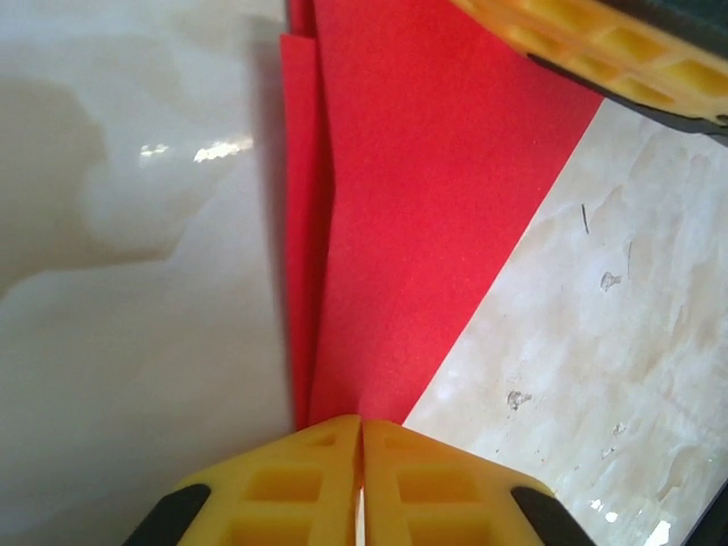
**Question:** how far away is the surface at (291, 371) from the camera in this shot
(A) 21.7 cm
(B) 13.4 cm
(C) 8.2 cm
(D) 35.3 cm
**Answer:** C

**Question:** distance camera the surface at (380, 491)
(A) 14.7 cm
(B) 6.2 cm
(C) 4.1 cm
(D) 9.6 cm
**Answer:** B

**Question:** camera to the surface at (215, 353) distance pls
(A) 3.7 cm
(B) 7.3 cm
(C) 14.3 cm
**Answer:** B

